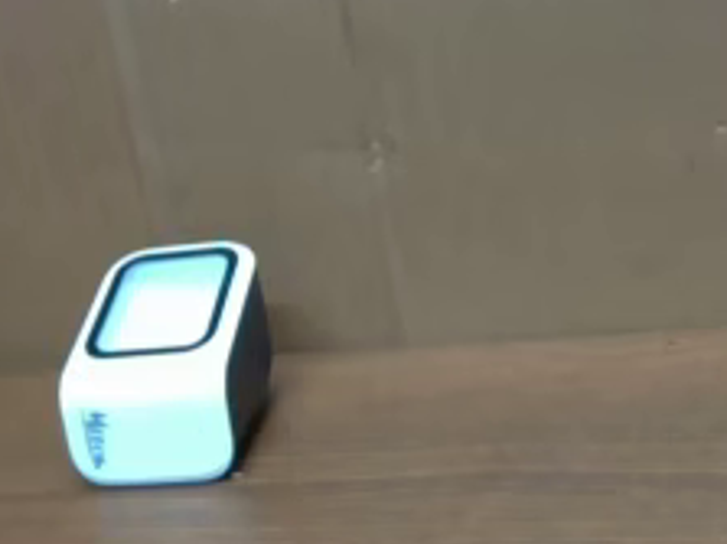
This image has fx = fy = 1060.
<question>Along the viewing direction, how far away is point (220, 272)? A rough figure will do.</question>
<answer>573 mm</answer>
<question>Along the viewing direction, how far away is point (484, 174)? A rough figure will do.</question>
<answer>605 mm</answer>
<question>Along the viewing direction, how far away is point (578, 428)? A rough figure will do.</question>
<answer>517 mm</answer>
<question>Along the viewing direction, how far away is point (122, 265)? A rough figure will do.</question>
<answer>595 mm</answer>
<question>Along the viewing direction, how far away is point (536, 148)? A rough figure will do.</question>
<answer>593 mm</answer>
